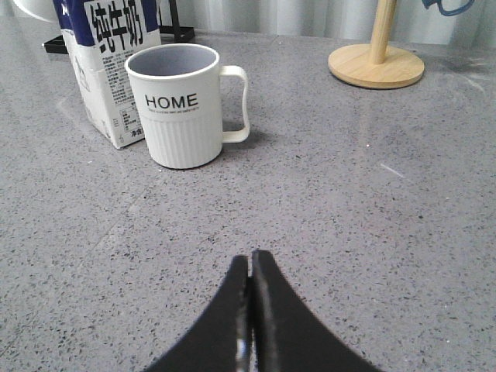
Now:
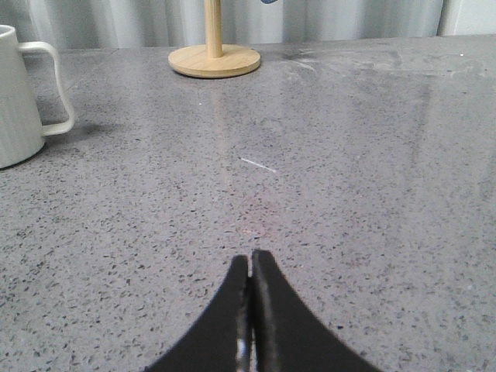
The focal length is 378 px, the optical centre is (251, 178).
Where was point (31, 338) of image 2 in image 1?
hidden
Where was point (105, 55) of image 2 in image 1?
[266, 43]
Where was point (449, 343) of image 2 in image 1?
out of view
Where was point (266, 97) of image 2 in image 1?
[426, 123]
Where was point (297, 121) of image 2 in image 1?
[458, 162]
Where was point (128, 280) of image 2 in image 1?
hidden
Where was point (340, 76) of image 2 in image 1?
out of view
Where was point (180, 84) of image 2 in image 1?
[337, 91]
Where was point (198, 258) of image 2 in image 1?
[352, 306]
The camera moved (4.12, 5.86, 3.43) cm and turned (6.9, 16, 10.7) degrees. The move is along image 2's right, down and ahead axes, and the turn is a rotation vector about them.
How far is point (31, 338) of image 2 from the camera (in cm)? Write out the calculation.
Same point in image 1: hidden, so can't triangulate
Depth ~ 16.5 cm
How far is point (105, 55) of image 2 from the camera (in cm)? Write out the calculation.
Same point in image 1: (266, 43)
Lens distortion: small
With the camera's turn undone = (266, 43) rotated by (-6.9, -16, -10.7) degrees = (139, 98)
Parallax in y = 98 - 55 = 43 px
Pixels from centre = 98 - 178 = -80 px
Depth = (focal length * move down - pixels from centre * move ahead) / parallax = (378 * 5.86 - (-80) * 3.43) / 43 = (2215.08 - (-274.4)) / 43 = 2489.48 / 43 = 57.9 cm
